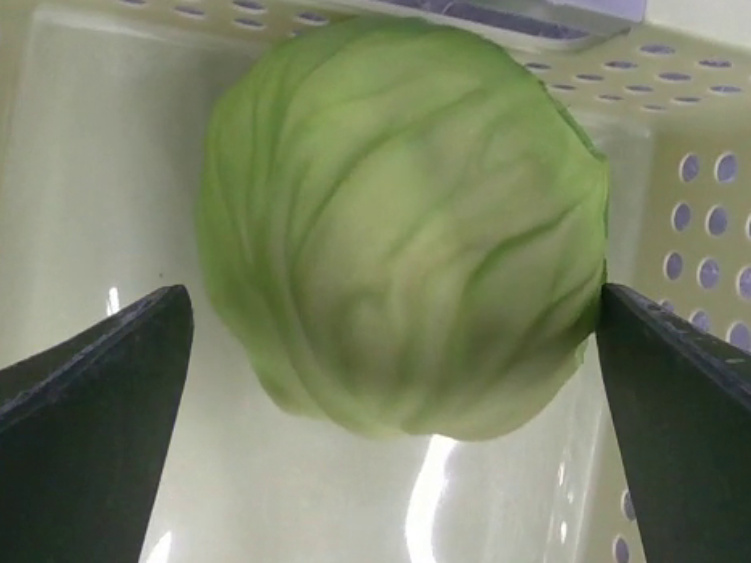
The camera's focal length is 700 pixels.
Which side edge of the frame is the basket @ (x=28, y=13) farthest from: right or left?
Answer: right
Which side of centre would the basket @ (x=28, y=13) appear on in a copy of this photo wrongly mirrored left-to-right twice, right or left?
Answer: left
